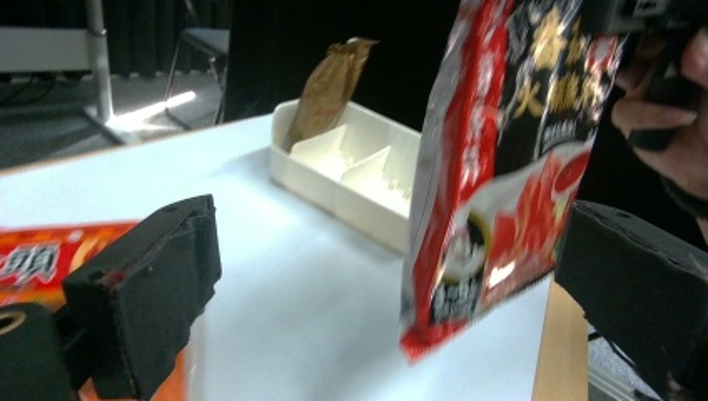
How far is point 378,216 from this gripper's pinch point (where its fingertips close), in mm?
285

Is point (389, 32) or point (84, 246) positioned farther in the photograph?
point (389, 32)

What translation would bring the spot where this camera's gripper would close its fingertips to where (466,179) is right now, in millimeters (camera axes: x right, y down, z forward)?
(43, -18, 57)

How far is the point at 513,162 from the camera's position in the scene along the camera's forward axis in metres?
0.182

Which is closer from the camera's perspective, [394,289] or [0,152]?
[394,289]

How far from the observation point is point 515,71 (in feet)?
0.545

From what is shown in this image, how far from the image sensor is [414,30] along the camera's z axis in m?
0.939

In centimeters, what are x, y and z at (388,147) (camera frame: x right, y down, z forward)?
(4.6, -7.2, 49.0)

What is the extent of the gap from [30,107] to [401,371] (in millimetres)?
2041

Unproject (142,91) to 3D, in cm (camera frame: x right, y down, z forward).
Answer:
(-118.1, -61.4, 201.1)

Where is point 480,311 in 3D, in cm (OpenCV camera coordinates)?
(7.1, 6.2, 20.4)

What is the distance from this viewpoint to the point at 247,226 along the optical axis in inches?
14.96

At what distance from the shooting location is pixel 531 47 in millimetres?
168

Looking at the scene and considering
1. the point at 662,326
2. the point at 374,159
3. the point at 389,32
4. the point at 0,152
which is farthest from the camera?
the point at 0,152

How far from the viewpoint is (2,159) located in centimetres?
127.9

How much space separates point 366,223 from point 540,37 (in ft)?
0.894

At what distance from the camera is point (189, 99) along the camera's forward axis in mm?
2081

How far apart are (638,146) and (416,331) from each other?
0.211 m

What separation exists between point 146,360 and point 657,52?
1.066 feet

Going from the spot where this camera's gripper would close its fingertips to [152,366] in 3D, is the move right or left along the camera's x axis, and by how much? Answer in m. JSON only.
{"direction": "left", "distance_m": 0.045}

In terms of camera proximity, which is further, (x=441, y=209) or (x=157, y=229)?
(x=441, y=209)

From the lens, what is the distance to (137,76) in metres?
2.136

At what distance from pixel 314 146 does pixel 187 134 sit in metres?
0.185

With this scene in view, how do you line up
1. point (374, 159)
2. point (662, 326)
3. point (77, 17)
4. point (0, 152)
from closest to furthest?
point (662, 326)
point (374, 159)
point (0, 152)
point (77, 17)

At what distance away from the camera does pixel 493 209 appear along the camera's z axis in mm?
183

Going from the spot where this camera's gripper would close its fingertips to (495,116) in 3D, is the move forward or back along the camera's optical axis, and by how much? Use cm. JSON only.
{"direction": "forward", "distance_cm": 5.4}

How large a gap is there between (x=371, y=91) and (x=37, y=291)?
3.132ft
